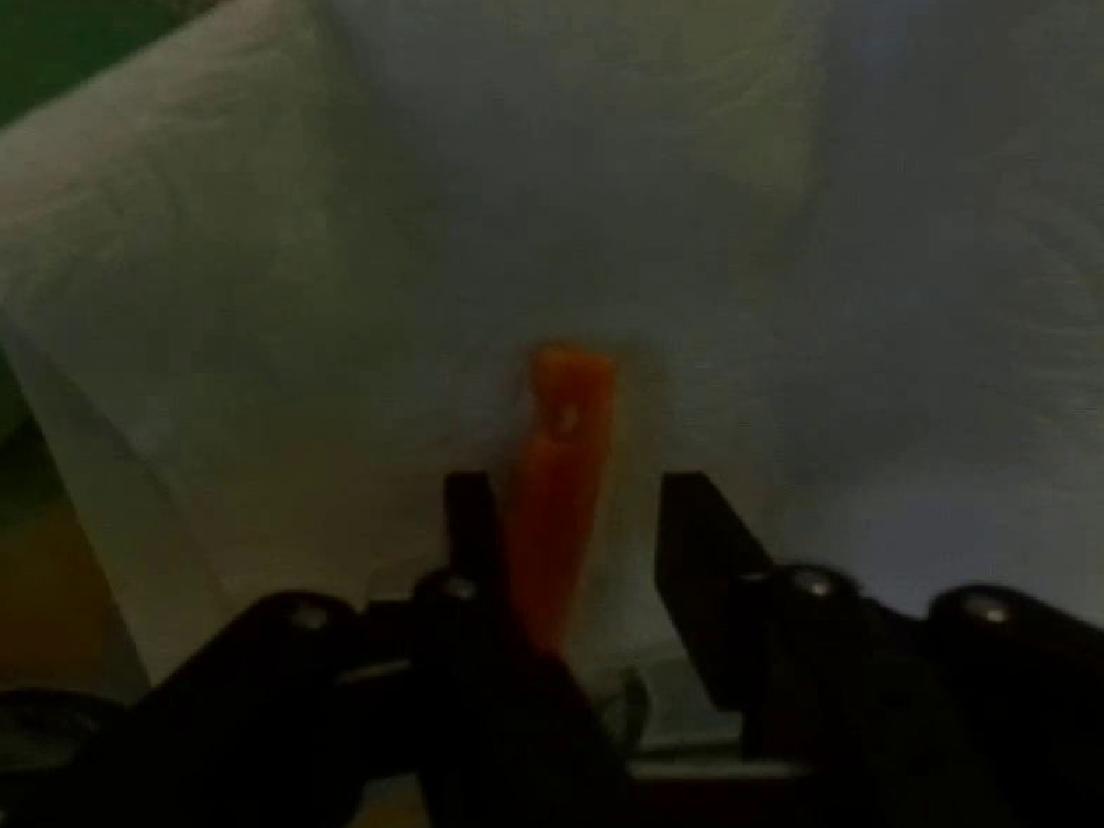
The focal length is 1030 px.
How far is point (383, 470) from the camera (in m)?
0.16
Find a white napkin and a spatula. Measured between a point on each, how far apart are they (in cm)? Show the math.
White napkin: at (756, 255), depth ≈ 14.3 cm
Spatula: at (566, 448), depth ≈ 15.2 cm
Offset across the image ≈ 3.7 cm
Depth offset = 15.2 − 14.3 = 0.9 cm
Total distance = √(offset across the image² + depth offset²) = √(3.7² + 0.9²) = 3.8 cm
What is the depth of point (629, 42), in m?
0.12
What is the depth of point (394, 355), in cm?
14.4
